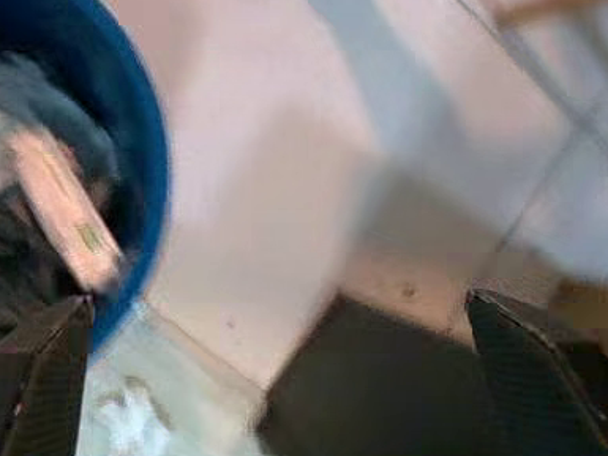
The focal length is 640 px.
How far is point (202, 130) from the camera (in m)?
0.67
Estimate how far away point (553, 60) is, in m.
0.79
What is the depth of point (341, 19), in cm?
70.8
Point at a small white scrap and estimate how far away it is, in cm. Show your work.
Position in the image: (136, 425)
Opposite edges: (109, 432), (168, 421)
Size in pixels = √((168 - 109)² + (432 - 421)²) = 60 px
Physical size ≈ 6.0 cm
Depth = focal length · physical size / size in pixels = 640 · 6.0 / 60 = 64.0 cm
